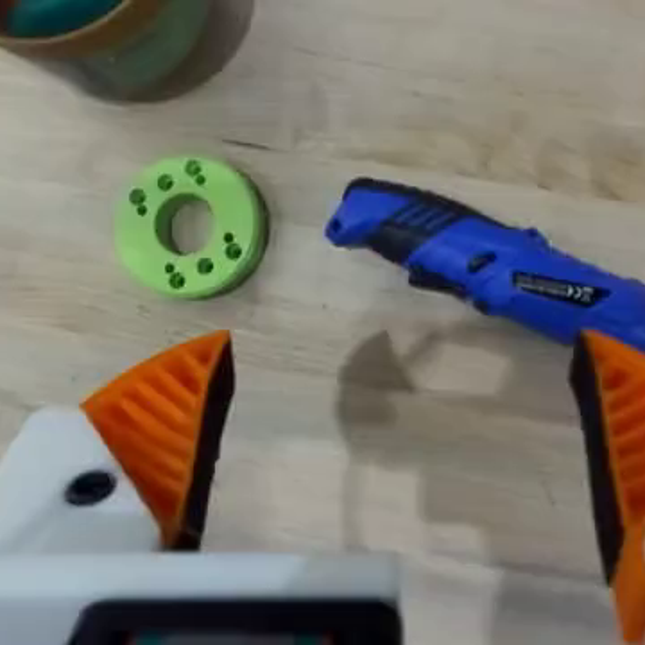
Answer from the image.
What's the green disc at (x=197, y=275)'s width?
approximately 9.1 centimetres
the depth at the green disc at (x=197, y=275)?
approximately 38.9 centimetres
